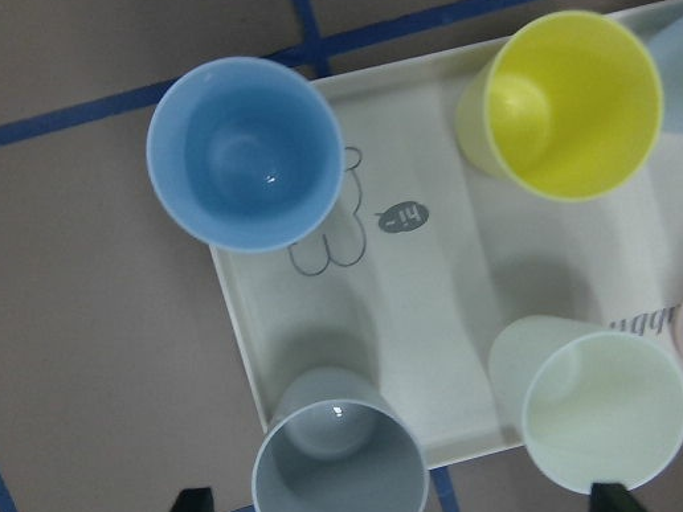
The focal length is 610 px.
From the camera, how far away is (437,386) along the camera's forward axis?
1.132 ft

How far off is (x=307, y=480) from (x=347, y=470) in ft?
0.076

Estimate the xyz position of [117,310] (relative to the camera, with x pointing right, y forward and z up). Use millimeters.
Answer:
(-120, 329, -29)

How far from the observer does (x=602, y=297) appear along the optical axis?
0.345 m

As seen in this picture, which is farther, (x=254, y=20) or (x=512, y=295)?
(x=512, y=295)

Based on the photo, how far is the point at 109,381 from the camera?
332mm

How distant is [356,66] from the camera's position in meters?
0.323

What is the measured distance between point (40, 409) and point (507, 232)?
0.892ft

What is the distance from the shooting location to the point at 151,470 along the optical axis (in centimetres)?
34.1

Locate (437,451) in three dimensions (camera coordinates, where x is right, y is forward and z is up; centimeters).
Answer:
(5.5, 34.6, -11.2)

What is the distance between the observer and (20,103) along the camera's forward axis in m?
0.313

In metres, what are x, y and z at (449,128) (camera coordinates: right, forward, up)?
(0.057, 0.328, 0.067)

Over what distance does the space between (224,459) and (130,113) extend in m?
0.194

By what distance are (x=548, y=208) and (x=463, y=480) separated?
16.5 cm

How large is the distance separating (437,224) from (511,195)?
4.4 centimetres

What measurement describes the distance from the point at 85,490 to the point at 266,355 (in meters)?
0.127

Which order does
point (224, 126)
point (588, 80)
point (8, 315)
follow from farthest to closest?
1. point (8, 315)
2. point (224, 126)
3. point (588, 80)

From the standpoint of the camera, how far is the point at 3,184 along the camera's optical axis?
1.041ft

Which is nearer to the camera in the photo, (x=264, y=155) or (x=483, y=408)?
(x=264, y=155)

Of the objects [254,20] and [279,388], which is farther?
[279,388]

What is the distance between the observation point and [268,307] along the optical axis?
13.15 inches

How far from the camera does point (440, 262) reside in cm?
33.8

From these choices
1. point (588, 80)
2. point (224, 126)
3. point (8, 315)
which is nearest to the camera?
point (588, 80)
